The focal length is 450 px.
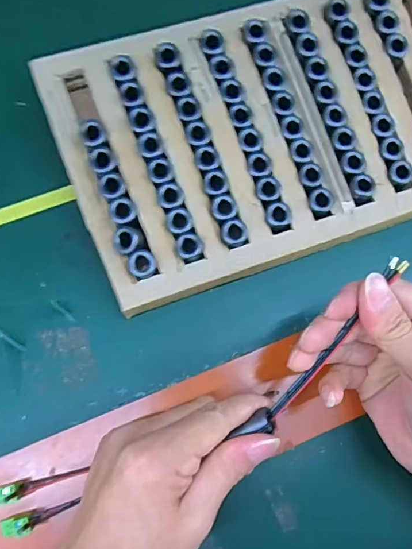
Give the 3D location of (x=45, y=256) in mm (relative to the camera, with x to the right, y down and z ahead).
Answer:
(-108, -8, 333)

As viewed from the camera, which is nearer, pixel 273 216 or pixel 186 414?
pixel 186 414

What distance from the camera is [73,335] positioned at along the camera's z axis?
0.32 meters

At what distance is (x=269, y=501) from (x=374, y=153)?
0.25 meters

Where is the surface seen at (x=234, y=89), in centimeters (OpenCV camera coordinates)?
(2.2, -11.9, 33.6)

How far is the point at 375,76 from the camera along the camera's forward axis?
34.1 cm

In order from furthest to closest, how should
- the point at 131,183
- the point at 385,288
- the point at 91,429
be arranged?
1. the point at 131,183
2. the point at 91,429
3. the point at 385,288

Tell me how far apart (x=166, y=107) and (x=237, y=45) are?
0.222 ft

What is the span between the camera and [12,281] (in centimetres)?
32.7

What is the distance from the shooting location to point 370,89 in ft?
1.11

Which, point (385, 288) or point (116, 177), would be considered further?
point (116, 177)

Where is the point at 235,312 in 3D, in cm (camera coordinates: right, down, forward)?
(2.2, 2.9, 32.1)

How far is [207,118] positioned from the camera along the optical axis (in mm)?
327

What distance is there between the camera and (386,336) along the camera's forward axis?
0.766 ft

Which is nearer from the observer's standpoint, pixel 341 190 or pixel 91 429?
pixel 91 429

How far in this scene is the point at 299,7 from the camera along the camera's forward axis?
0.36 m

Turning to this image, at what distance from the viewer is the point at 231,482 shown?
234mm

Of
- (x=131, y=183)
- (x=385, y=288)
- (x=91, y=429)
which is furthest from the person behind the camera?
(x=131, y=183)

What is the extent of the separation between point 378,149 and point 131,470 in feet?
0.87

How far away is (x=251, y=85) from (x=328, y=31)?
0.07 metres

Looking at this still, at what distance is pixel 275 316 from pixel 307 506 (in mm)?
138

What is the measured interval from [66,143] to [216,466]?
22.8 cm

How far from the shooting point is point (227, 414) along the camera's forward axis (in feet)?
0.80
